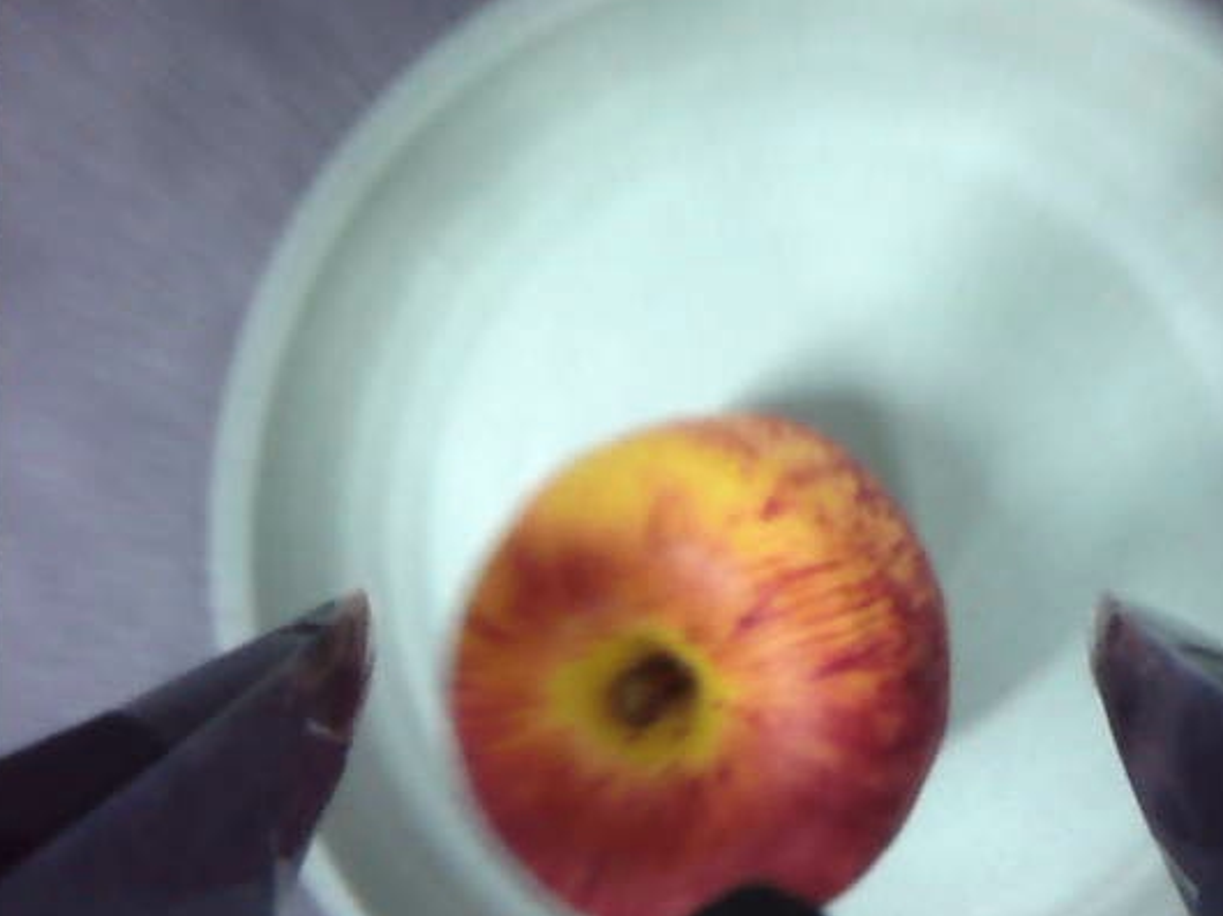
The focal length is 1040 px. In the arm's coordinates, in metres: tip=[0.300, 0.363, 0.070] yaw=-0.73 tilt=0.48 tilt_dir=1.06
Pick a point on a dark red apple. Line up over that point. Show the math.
Dark red apple: at (702, 665)
Spot straight below the gripper: (739, 620)
Offset right in the picture ~ -0.003 m
Offset up in the picture ~ -0.004 m
Picture right, in the arm's axes = (cos(yaw), sin(yaw)) = (cos(-0.73), sin(-0.73)) = (0.745, -0.667)
Picture up, in the arm's axes = (-sin(yaw), cos(yaw)) = (0.667, 0.745)
Move = offset right * picture right + offset up * picture up = -0.003 * (0.745, -0.667) + (-0.004) * (0.667, 0.745) = (-0.005, -0.001) m
New position = tip + move = (0.300, 0.363) + (-0.005, -0.001) = (0.295, 0.362) m
Length of the move = sqrt((-0.005)**2 + (-0.001)**2) = 0.005 m
Already lined up (within 0.02 m)? 0.005 < 0.02, so yes
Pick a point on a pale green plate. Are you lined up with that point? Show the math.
Pale green plate: at (1094, 282)
Spot straight below the gripper: (739, 620)
Offset right in the picture ~ 0.056 m
Offset up in the picture ~ 0.054 m
Picture right, in the arm's axes = (cos(yaw), sin(yaw)) = (cos(-0.73), sin(-0.73)) = (0.745, -0.667)
Picture up, in the arm's axes = (-sin(yaw), cos(yaw)) = (0.667, 0.745)
Move = offset right * picture right + offset up * picture up = 0.056 * (0.745, -0.667) + 0.054 * (0.667, 0.745) = (0.078, 0.003) m
New position = tip + move = (0.300, 0.363) + (0.078, 0.003) = (0.378, 0.366) m
Length of the move = sqrt(0.078**2 + 0.003**2) = 0.078 m
Lined up (within 0.02 m)? 0.078 >= 0.02, so no
